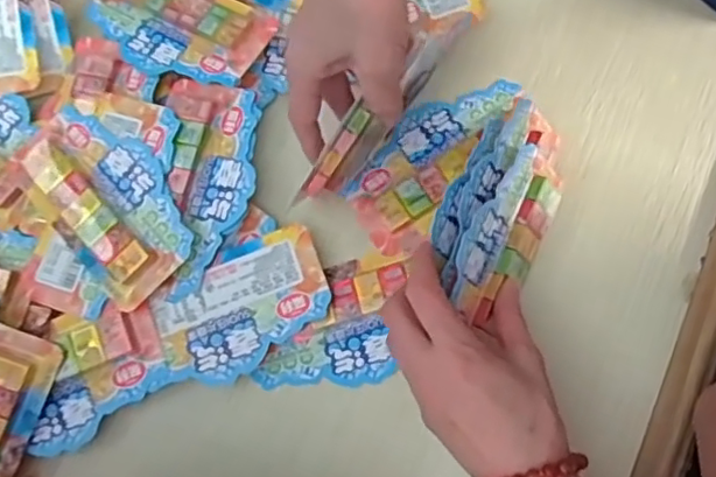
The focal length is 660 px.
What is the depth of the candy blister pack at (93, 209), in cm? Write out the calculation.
Endpoints: (55, 114), (173, 274)
Real size ≈ 13.0 cm
Size in the image = √((173 − 55)² + (274 − 114)²) = 199 px
Distance = focal length × real size ÷ size in the image = 660 × 13.0 ÷ 199 = 43.1 cm
